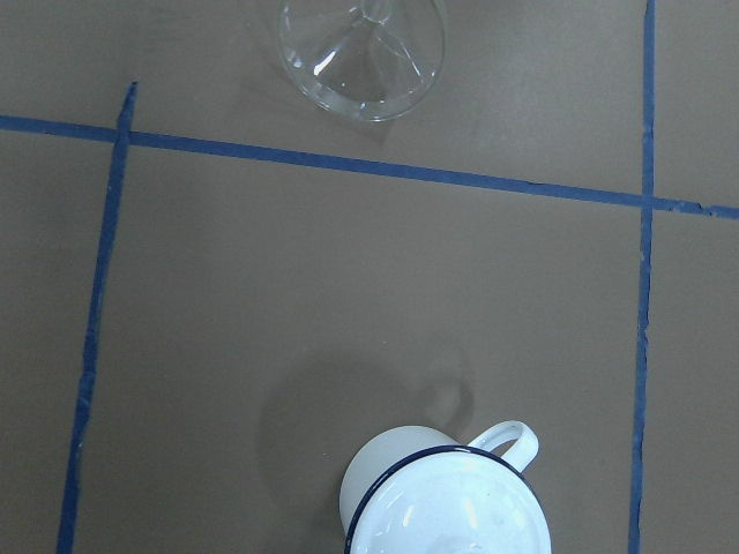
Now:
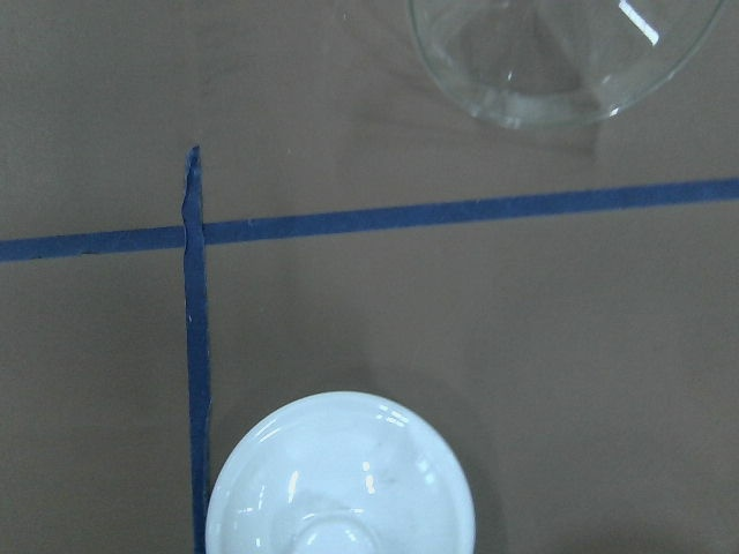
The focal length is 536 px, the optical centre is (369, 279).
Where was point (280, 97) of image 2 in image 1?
[196, 63]
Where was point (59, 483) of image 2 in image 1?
[1, 274]
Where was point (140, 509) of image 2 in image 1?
[53, 300]
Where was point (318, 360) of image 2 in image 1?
[188, 230]
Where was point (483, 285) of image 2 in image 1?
[301, 205]
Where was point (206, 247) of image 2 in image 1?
[129, 146]
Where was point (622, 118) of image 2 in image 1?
[405, 124]
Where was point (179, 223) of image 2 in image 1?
[114, 127]
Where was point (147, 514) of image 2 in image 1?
[57, 303]
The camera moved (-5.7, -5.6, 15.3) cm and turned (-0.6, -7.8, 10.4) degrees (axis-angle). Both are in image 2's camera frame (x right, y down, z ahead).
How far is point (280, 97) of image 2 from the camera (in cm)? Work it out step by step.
In image 1: (196, 63)
Lens distortion: small
Corrected for the turn = (196, 63) rotated by (0.6, 7.8, -10.4) degrees = (238, 92)
Shift in x = 238 - 280 = -42 px
Pixels from centre = 238 - 369 = -131 px
Depth = (focal length * move right - pixels from centre * move ahead) / shift = (536 * (-5.7) - (-131) * 15.3) / (-42) = (-3055.2 - (-2004.3)) / (-42) = -1050.9 / (-42) = 25.0 cm
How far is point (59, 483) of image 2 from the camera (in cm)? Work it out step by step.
In image 1: (1, 274)
Lens distortion: small
Corrected for the turn = (1, 274) rotated by (0.6, 7.8, -10.4) degrees = (104, 324)
Shift in y = 324 - 483 = -159 px
Pixels from centre = 324 - 279 = 45 px
Depth = (focal length * move down - pixels from centre * move ahead) / shift = (536 * (-5.6) - 45 * 15.3) / (-159) = (-3001.6 - 688.5) / (-159) = -3690.1 / (-159) = 23.2 cm
